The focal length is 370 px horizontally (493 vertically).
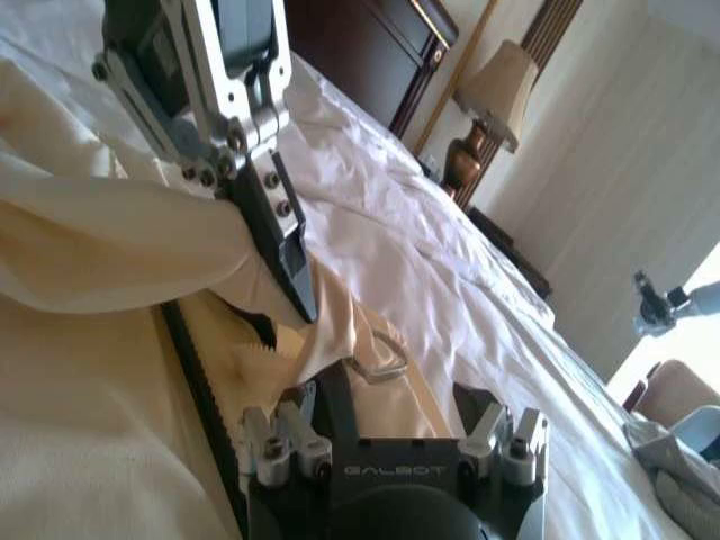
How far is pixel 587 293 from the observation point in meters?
2.88

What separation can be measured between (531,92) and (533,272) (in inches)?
38.79

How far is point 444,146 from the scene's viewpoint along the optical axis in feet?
7.70

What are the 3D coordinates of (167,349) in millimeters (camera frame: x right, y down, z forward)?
(-119, 34, 221)

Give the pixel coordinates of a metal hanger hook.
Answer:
[377, 358]

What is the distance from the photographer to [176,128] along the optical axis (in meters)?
0.20

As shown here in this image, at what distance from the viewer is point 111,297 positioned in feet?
0.62

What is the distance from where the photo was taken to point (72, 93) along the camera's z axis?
380 mm

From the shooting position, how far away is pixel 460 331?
57.9 cm

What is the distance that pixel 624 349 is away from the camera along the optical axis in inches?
103.97

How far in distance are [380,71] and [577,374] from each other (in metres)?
1.36

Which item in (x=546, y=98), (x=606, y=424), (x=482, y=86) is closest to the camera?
(x=606, y=424)

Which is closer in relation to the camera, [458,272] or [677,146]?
[458,272]

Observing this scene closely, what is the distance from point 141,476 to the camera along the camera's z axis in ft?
0.52

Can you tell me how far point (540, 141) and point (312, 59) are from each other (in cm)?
213.5

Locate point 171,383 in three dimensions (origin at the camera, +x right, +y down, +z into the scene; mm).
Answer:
(-108, 46, 206)

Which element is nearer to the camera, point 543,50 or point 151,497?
point 151,497

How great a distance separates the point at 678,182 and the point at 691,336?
96.2 centimetres
